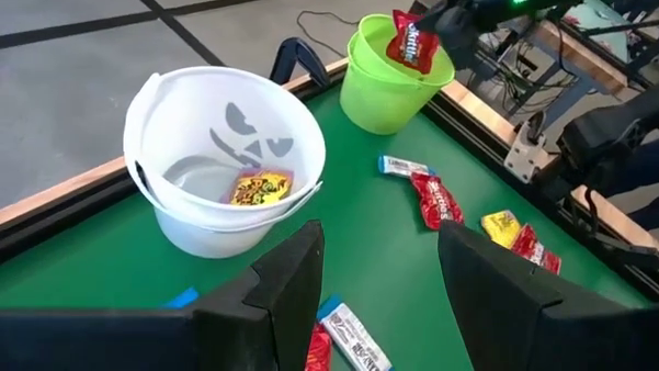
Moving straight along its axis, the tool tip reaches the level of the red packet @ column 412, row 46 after 386 mm.
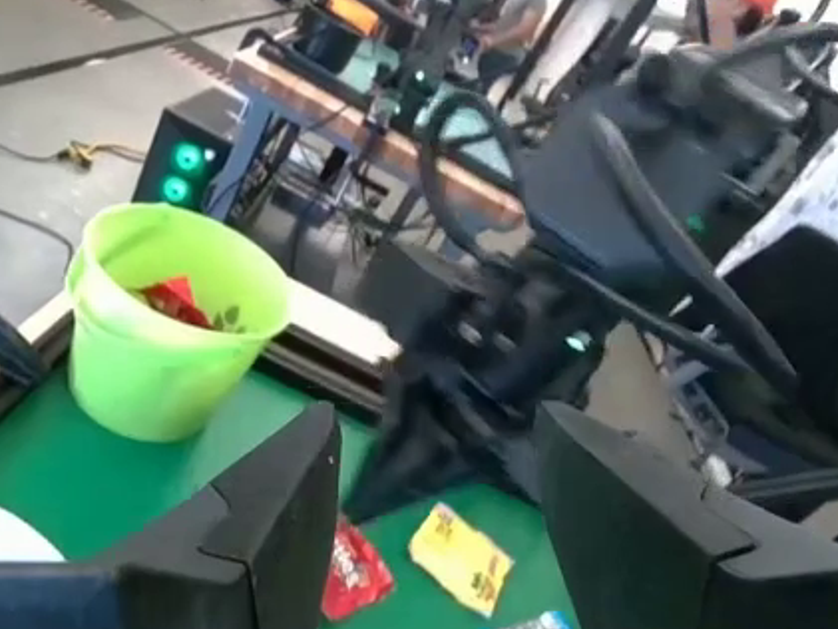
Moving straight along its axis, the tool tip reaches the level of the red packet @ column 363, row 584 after 255 mm.
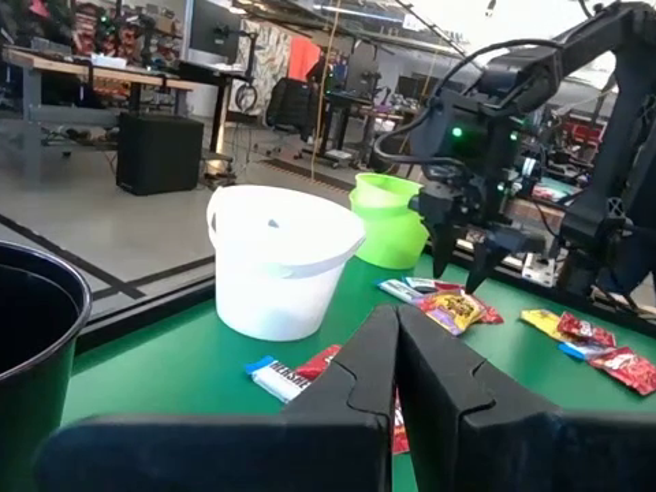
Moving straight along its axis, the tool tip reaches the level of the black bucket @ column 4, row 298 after 124 mm.
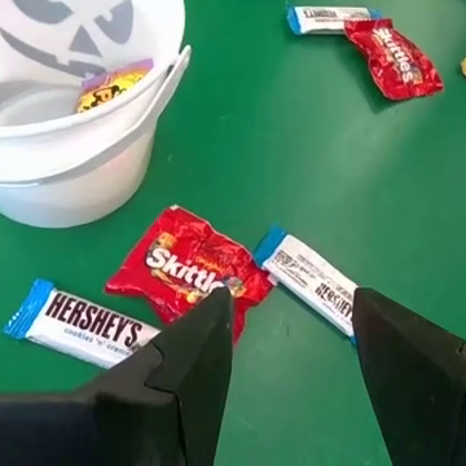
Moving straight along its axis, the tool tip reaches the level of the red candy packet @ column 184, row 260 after 137 mm.
